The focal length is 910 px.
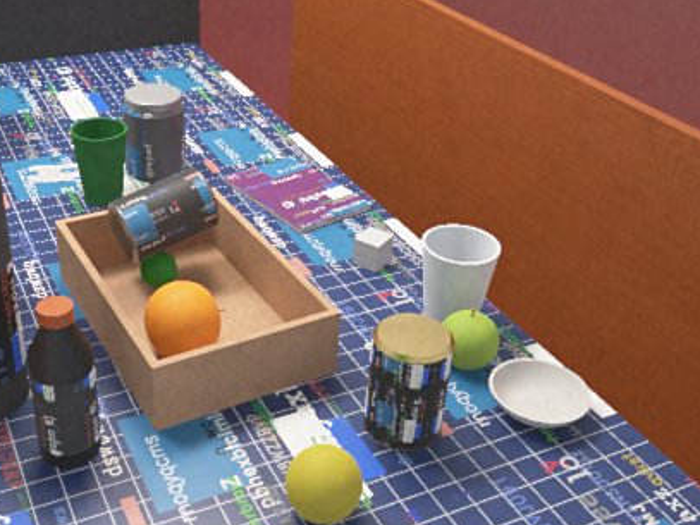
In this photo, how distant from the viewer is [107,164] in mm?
1178

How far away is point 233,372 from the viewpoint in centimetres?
87.0

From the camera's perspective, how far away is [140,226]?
3.232 ft

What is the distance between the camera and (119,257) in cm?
108.4

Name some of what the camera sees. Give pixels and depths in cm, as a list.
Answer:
- ball (159, 269): 102.5 cm
- can (164, 214): 99.7 cm
- bowl (539, 393): 93.9 cm

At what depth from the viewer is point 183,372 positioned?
83.5cm

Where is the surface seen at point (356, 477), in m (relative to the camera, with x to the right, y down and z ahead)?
(0.005, 0.176, 0.753)

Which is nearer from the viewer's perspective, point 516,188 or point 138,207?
point 138,207

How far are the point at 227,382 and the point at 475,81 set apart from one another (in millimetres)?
727

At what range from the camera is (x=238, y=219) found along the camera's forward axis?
1.06 m

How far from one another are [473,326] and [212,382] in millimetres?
272

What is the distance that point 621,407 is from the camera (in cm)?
126.5

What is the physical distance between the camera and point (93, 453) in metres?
0.81

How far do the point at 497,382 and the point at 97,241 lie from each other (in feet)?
1.59

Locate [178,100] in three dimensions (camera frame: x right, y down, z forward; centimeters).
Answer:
(-23.8, -22.3, 124.0)

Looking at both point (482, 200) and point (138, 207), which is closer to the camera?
point (138, 207)

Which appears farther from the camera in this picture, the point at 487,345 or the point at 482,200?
the point at 482,200

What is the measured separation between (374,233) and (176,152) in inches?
12.96
